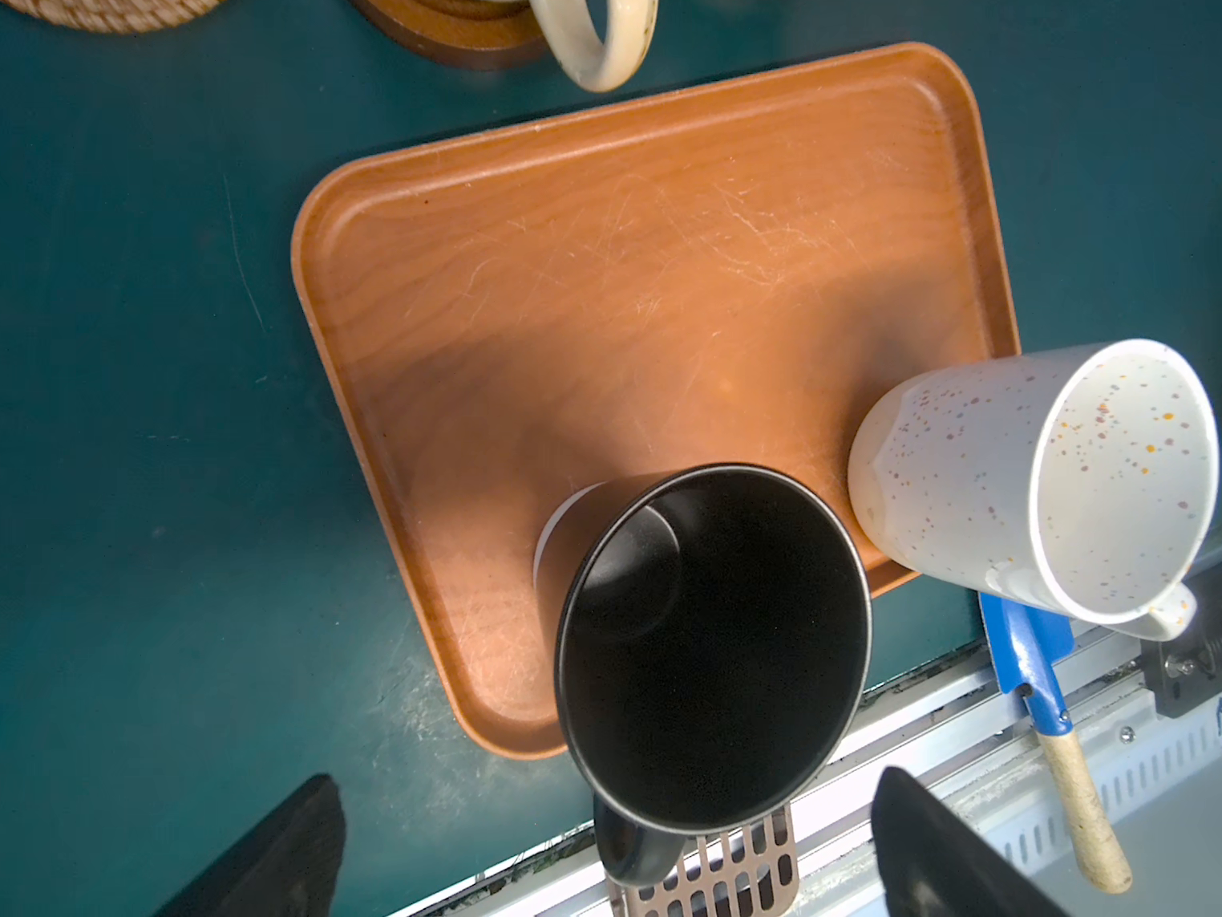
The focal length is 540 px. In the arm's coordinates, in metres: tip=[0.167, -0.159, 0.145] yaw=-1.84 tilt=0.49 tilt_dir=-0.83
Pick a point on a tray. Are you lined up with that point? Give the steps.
Tray: at (637, 248)
Where the gripper would land: (571, 677)
Offset right in the picture ≈ 0.050 m
Offset up in the picture ≈ 0.124 m
Picture right, in the arm's axes = (cos(yaw), sin(yaw)) = (cos(-1.84), sin(-1.84)) = (-0.266, -0.964)
Picture up, in the arm's axes = (-sin(yaw), cos(yaw)) = (0.964, -0.266)
Move = offset right * picture right + offset up * picture up = 0.050 * (-0.266, -0.964) + 0.124 * (0.964, -0.266) = (0.106, -0.081) m
Target = tip + move = (0.167, -0.159) + (0.106, -0.081) = (0.273, -0.240) m
Length of the move = sqrt(0.106^2 + (-0.081)^2) = 0.133 m
Lined up (within 0.02 m)? 0.133 >= 0.02, so no
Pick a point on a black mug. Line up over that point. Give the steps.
Black mug: at (711, 647)
Where the gripper would land: (571, 677)
Offset right in the picture ≈ 0.063 m
Offset up in the picture ≈ -0.021 m (measured parallel to the ground, though from here the point appears above the landing spot)
Picture right, in the arm's axes = (cos(yaw), sin(yaw)) = (cos(-1.84), sin(-1.84)) = (-0.266, -0.964)
Picture up, in the arm's axes = (-sin(yaw), cos(yaw)) = (0.964, -0.266)
Move = offset right * picture right + offset up * picture up = 0.063 * (-0.266, -0.964) + (-0.021) * (0.964, -0.266) = (-0.037, -0.055) m
Target = tip + move = (0.167, -0.159) + (-0.037, -0.055) = (0.130, -0.214) m
Length of the move = sqrt((-0.037)^2 + (-0.055)^2) = 0.066 m
Already lined up (within 0.02 m)? 0.066 >= 0.02, so no
